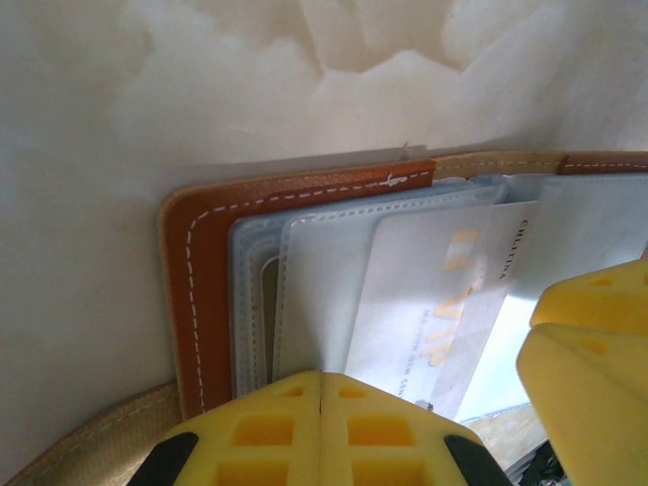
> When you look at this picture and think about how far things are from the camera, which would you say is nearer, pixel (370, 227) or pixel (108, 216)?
pixel (108, 216)
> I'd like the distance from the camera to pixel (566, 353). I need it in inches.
3.3
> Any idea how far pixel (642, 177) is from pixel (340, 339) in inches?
4.1
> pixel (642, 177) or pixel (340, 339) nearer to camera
pixel (340, 339)
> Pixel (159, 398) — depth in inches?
3.1
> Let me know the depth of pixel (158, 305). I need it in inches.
2.8
